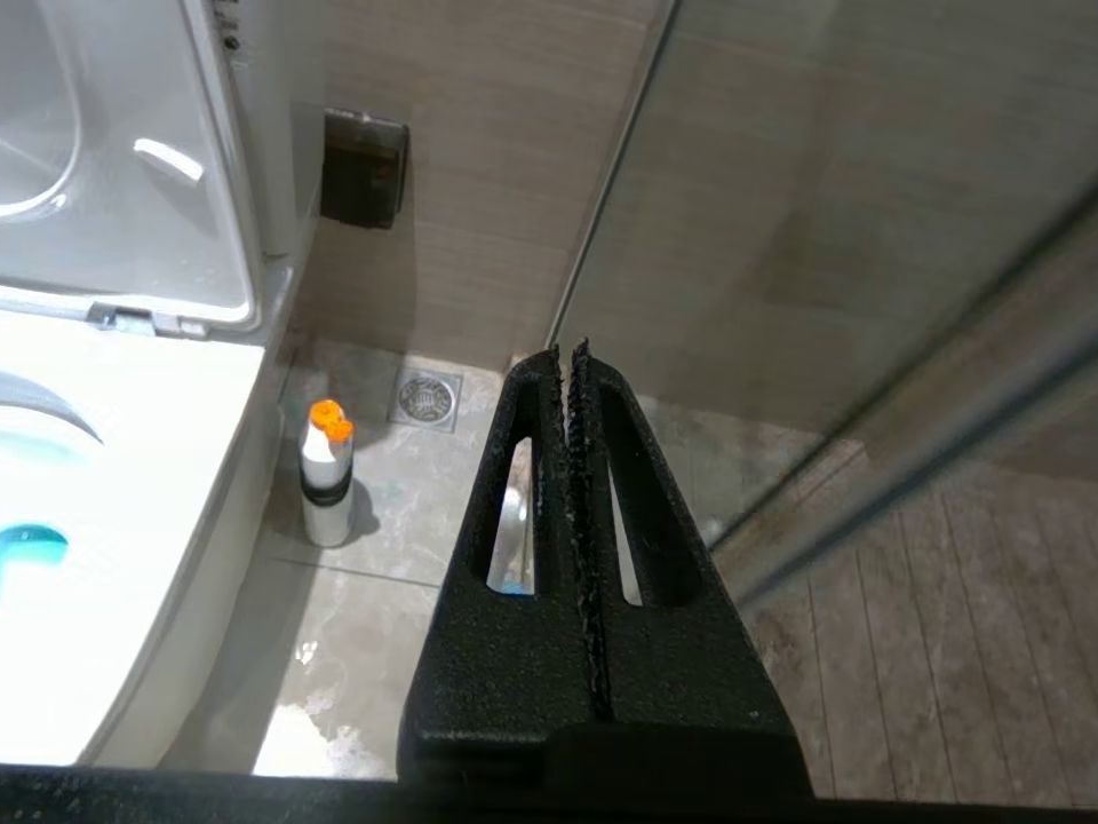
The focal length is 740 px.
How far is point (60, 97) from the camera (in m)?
0.44
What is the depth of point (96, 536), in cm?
52.3
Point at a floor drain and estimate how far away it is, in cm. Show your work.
Pixel: (427, 390)
Edge pixels: (394, 393), (455, 404)
Span in pixels = sqrt((455 - 394)**2 + (404 - 393)**2) = 62 px
Actual span ~ 9.4 cm
Distance from the camera = focal length * actual span / span in pixels = 740 * 9.4 / 62 = 112.2 cm
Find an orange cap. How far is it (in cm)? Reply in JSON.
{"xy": [326, 413], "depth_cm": 77.8}
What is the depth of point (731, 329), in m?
1.01
